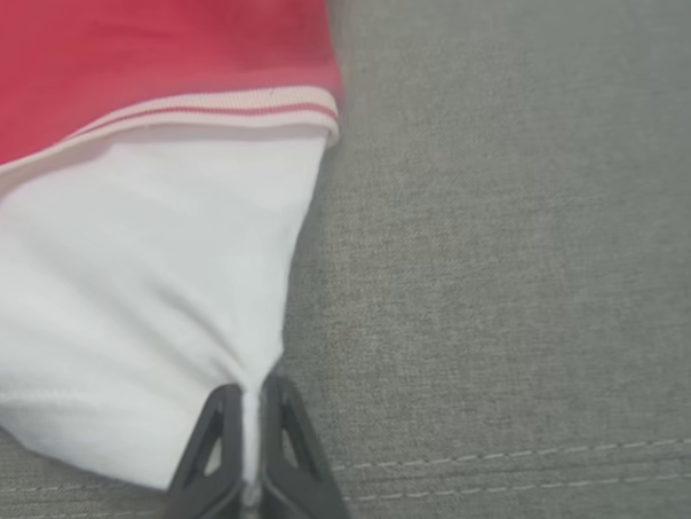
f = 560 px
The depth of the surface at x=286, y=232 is 14 cm.
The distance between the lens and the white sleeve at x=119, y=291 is 13 cm.
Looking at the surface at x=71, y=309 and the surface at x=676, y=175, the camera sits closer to the surface at x=71, y=309.
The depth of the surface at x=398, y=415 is 13 cm.
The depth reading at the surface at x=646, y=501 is 13 cm.
